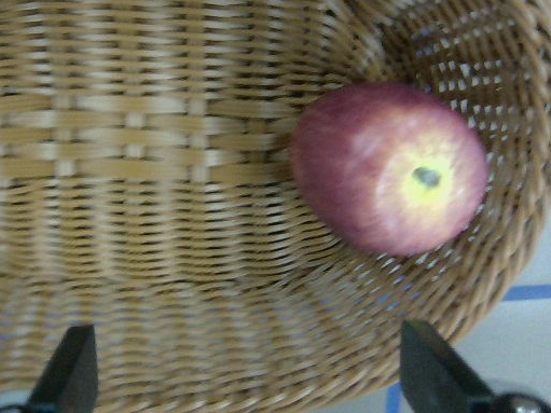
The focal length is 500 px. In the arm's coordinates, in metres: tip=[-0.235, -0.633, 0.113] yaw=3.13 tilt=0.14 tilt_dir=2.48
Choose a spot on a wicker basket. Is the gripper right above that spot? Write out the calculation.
Wicker basket: pixel (92, 70)
Where the gripper would land: (207, 223)
Gap right in the image ≈ -0.055 m
Gap up in the image ≈ 0.083 m
Image right, in the arm's axes = (cos(yaw), sin(yaw)) = (cos(3.13), sin(3.13)) = (-1.000, 0.012)
Image up, in the arm's axes = (-sin(yaw), cos(yaw)) = (-0.012, -1.000)
Move = gap right * image right + gap up * image up = -0.055 * (-1.000, 0.012) + 0.083 * (-0.012, -1.000) = (0.054, -0.084) m
New position = tip + move = (-0.235, -0.633) + (0.054, -0.084) = (-0.181, -0.717) m
Length of the move = sqrt(0.054^2 + (-0.084)^2) = 0.100 m
Lined up (within 0.02 m)? 0.100 >= 0.02, so no
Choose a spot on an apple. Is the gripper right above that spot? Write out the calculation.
Apple: pixel (389, 164)
Where the gripper would land: (207, 223)
Gap right in the image ≈ 0.067 m
Gap up in the image ≈ 0.044 m
Image right, in the arm's axes = (cos(yaw), sin(yaw)) = (cos(3.13), sin(3.13)) = (-1.000, 0.012)
Image up, in the arm's axes = (-sin(yaw), cos(yaw)) = (-0.012, -1.000)
Move = gap right * image right + gap up * image up = 0.067 * (-1.000, 0.012) + 0.044 * (-0.012, -1.000) = (-0.068, -0.043) m
New position = tip + move = (-0.235, -0.633) + (-0.068, -0.043) = (-0.303, -0.676) m
Length of the move = sqrt((-0.068)^2 + (-0.043)^2) = 0.080 m
Lined up (within 0.02 m)? 0.080 >= 0.02, so no
